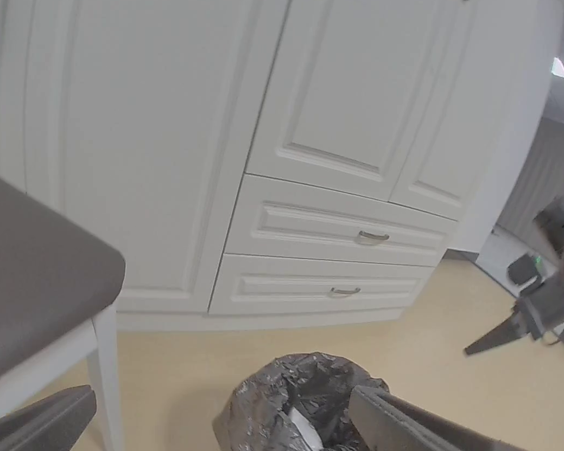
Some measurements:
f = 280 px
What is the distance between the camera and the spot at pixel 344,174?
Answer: 62.8 cm
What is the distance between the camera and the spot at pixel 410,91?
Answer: 59.9 cm
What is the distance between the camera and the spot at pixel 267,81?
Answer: 47.4 cm
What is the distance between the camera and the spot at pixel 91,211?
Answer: 43.9 cm
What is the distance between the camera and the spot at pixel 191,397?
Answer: 52.0 cm
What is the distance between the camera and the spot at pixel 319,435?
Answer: 42.9 cm
